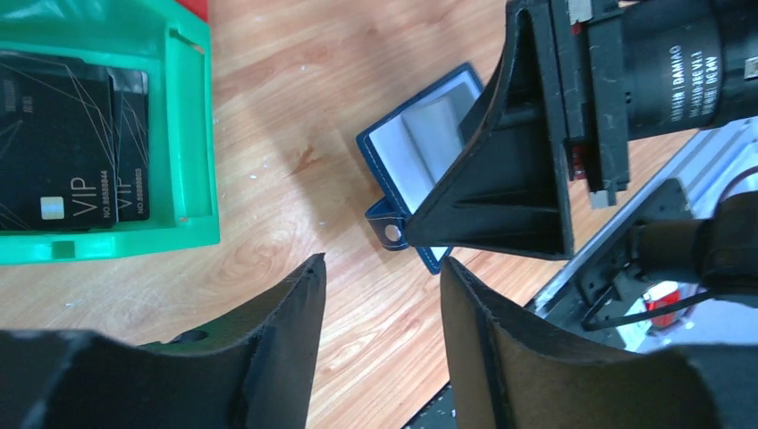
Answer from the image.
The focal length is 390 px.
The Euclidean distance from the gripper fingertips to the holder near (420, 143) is 137mm.
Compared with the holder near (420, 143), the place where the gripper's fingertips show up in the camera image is lower.
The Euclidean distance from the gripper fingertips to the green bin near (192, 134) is 125mm.
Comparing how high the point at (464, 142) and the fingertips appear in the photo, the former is higher.
